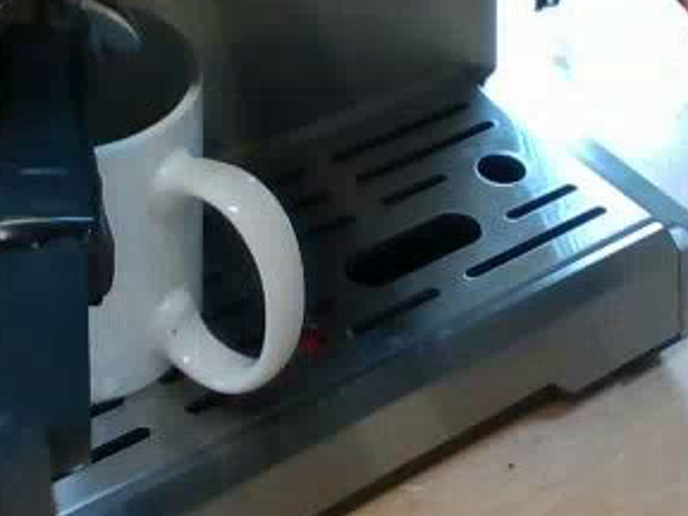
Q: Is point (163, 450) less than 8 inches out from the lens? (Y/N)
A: N
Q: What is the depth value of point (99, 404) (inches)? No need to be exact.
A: 17
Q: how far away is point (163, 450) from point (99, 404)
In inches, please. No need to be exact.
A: 1
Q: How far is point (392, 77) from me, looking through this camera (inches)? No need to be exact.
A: 22
